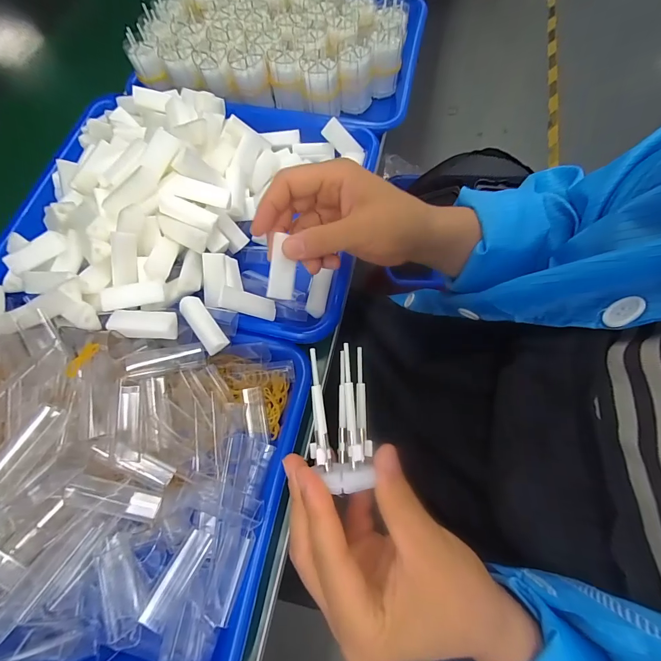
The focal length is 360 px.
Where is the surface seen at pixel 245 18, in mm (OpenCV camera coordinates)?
(-96, -351, 410)

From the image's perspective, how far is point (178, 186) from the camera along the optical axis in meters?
0.302

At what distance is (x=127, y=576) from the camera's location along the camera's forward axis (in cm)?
24.0

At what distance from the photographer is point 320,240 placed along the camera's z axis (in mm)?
250

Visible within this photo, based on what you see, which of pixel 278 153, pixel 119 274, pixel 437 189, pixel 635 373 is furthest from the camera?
pixel 437 189

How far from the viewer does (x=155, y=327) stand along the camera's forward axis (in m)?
0.265

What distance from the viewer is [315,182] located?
250mm

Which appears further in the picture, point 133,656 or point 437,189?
point 437,189

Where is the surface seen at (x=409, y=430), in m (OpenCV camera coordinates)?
(0.087, 0.111, 0.402)

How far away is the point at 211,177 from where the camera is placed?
1.076 feet

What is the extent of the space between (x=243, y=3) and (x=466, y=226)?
38.7 cm

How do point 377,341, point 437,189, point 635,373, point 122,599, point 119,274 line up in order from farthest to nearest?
point 437,189
point 377,341
point 119,274
point 122,599
point 635,373

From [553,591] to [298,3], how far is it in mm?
586

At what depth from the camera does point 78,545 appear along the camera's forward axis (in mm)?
244

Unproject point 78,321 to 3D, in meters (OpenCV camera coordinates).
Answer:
(-0.184, -0.007, 0.267)

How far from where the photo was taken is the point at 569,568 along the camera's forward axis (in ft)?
0.663

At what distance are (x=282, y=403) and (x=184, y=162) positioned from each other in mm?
218

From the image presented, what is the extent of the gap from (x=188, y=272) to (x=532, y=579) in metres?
0.318

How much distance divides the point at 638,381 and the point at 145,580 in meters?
0.313

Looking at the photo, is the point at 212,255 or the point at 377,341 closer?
the point at 212,255

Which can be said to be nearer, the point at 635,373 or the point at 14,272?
the point at 635,373

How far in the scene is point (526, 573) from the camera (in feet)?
0.701

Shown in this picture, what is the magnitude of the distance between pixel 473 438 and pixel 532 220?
20.2cm
